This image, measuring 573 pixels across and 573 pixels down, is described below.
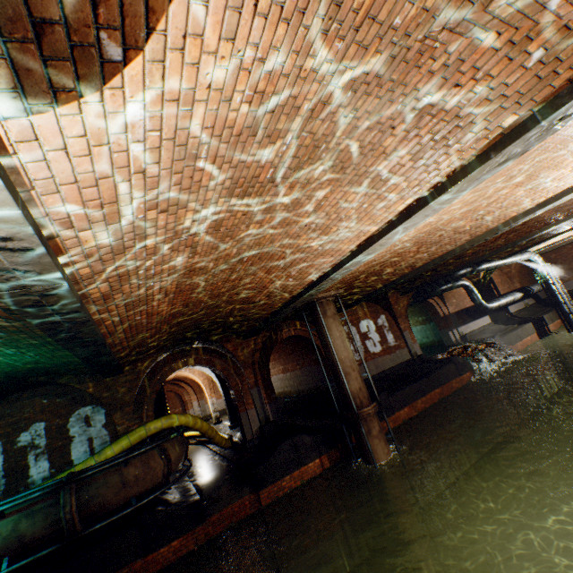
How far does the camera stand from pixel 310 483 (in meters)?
10.1

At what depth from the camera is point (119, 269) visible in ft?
11.4

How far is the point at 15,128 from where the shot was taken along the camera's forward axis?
4.99 feet

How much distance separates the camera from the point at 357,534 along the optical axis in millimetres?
10180

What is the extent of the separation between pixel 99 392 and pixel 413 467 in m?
12.6

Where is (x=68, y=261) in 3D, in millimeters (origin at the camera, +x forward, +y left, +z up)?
(2807, 2136, 241)

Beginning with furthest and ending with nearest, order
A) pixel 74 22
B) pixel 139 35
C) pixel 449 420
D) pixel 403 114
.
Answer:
pixel 449 420 → pixel 403 114 → pixel 139 35 → pixel 74 22

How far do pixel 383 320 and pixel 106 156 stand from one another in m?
17.2

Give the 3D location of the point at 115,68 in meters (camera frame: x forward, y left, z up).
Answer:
(1.52, 0.90, 1.15)

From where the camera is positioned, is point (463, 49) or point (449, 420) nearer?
point (463, 49)

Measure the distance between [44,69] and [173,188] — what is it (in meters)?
1.28

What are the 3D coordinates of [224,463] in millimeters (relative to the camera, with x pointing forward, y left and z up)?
(11969, 2599, -7387)

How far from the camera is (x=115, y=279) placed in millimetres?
3678

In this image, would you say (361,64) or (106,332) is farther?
(106,332)

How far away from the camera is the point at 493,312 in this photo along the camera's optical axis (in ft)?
72.3

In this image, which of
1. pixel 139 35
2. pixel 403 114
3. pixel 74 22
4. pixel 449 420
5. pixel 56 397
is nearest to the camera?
pixel 74 22

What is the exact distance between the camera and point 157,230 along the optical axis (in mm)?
3141

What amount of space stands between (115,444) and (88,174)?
9.55 meters

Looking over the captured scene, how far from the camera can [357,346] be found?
34.7ft

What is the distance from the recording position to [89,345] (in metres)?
5.22

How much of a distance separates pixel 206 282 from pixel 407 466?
11.9 metres

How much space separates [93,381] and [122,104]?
414 inches

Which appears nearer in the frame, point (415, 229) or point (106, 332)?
point (106, 332)
